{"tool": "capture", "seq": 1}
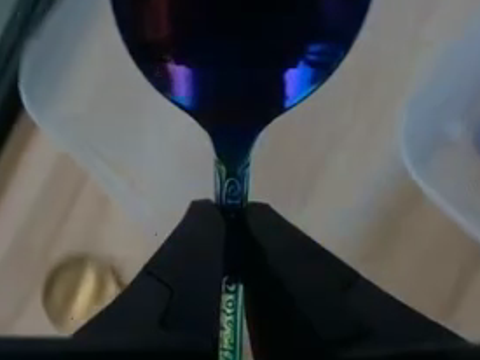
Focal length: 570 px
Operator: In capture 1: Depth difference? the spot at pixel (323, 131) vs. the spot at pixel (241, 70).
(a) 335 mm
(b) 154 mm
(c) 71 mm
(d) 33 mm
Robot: b
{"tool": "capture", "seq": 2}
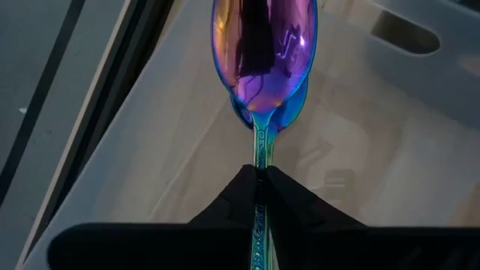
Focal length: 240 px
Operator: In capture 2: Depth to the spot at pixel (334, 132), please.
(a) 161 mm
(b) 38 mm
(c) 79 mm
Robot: a
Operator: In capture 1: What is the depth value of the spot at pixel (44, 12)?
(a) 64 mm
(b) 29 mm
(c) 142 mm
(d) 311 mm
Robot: d
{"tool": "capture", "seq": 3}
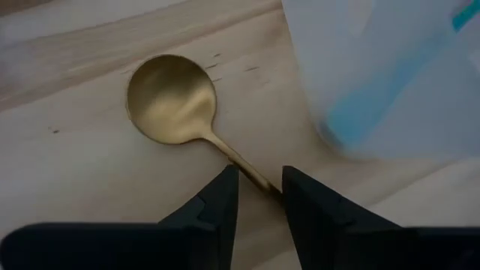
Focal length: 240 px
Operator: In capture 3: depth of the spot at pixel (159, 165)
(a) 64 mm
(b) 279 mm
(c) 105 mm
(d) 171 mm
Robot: c
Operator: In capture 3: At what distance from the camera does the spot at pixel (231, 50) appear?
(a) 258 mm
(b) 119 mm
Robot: b
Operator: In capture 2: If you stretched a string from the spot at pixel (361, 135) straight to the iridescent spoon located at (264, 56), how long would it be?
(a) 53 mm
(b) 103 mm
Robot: b
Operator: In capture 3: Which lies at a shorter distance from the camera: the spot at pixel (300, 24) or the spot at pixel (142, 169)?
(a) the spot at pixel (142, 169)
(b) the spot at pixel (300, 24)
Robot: a
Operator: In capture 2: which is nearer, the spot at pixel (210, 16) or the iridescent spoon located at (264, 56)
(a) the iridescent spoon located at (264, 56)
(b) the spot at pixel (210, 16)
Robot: a
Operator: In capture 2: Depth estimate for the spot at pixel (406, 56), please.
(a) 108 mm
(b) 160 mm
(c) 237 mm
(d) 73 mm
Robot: b
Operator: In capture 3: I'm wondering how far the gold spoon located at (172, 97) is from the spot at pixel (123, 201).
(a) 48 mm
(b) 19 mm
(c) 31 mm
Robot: a
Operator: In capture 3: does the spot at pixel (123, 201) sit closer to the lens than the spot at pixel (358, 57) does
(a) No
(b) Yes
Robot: b
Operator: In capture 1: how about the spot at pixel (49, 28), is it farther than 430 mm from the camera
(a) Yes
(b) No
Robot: b
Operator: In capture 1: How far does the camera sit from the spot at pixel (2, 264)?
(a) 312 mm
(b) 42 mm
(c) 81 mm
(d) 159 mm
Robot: a
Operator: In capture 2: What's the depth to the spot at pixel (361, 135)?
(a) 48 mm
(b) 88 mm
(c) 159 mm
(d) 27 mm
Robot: c
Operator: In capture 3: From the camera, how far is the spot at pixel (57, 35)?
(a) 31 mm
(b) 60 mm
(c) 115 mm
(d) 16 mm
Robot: c
